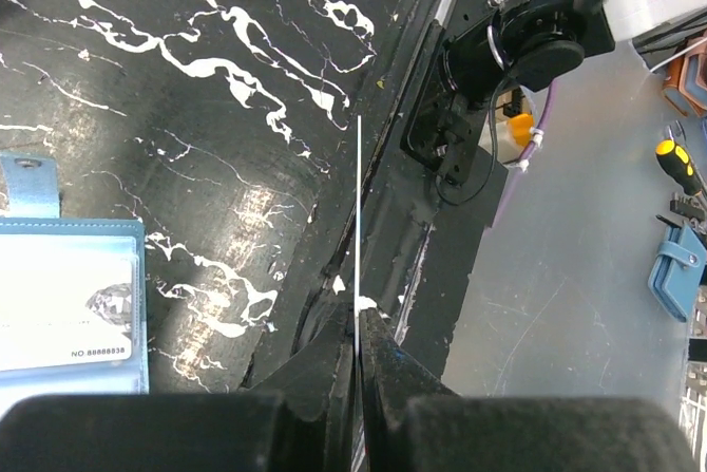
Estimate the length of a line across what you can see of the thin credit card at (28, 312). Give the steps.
Physical size ≈ 5.5 cm
Endpoints: (28, 259), (30, 368)
Apparent size = √((30 − 28)² + (368 − 259)²) = 109 px
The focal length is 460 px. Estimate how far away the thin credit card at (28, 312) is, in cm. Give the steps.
Depth = focal length × physical size / apparent size = 460 × 5.5 / 109 = 23.2 cm
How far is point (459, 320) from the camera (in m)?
0.388
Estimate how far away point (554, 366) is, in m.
0.448
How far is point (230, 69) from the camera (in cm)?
30.4
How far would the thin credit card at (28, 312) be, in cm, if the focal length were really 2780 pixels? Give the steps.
Depth = focal length × physical size / apparent size = 2780 × 5.5 / 109 = 140.3 cm
